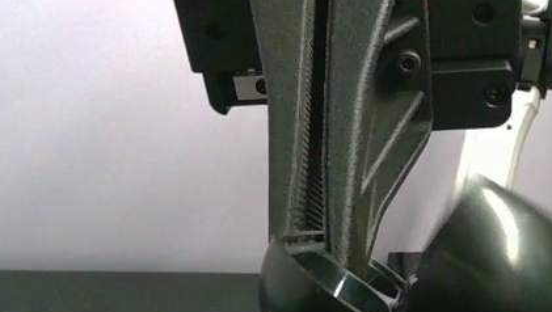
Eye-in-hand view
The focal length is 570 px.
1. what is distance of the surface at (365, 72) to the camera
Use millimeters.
approximately 118 millimeters
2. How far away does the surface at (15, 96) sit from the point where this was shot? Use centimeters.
approximately 81.2 centimeters
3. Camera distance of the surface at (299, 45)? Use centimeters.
approximately 12.4 centimeters
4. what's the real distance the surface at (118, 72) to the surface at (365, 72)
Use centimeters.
approximately 70.5 centimeters
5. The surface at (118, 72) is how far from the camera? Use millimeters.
approximately 782 millimeters
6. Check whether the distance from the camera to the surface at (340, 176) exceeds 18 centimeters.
no
